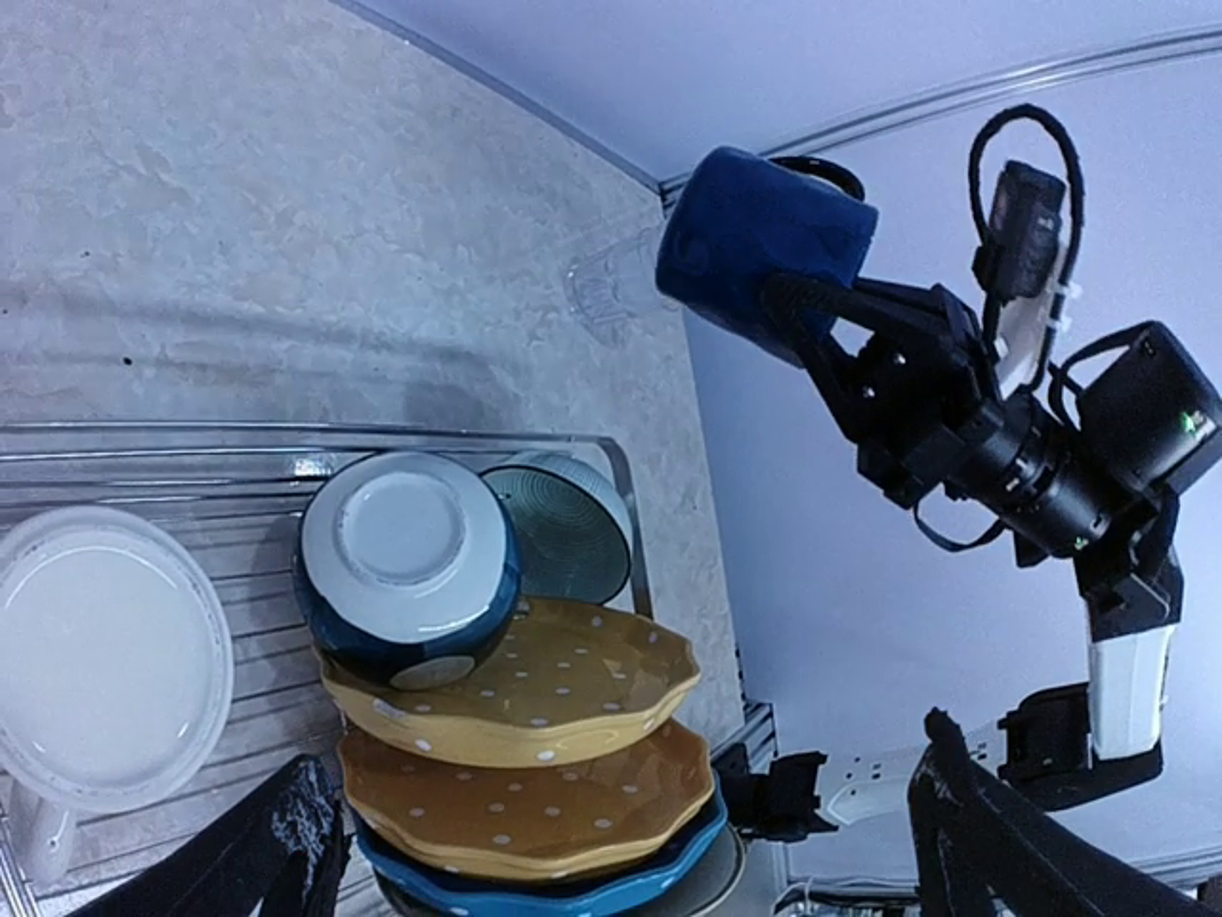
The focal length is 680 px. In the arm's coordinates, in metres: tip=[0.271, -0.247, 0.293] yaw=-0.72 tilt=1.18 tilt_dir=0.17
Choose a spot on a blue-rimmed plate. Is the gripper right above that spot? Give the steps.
Blue-rimmed plate: pixel (617, 893)
Spot straight below the gripper: (185, 717)
Gap right in the image ≈ 0.148 m
Gap up in the image ≈ -0.071 m
Image right, in the arm's axes = (cos(yaw), sin(yaw)) = (cos(-0.72), sin(-0.72)) = (0.752, -0.659)
Image up, in the arm's axes = (-sin(yaw), cos(yaw)) = (0.659, 0.752)
Move = gap right × image right + gap up × image up = 0.148 × (0.752, -0.659) + (-0.071) × (0.659, 0.752) = (0.065, -0.151) m
New position = tip + move = (0.271, -0.247) + (0.065, -0.151) = (0.336, -0.398) m
Distance to move = √(0.065² + (-0.151)²) = 0.164 m
Lined up (within 0.02 m)? 0.164 ≥ 0.02, so no
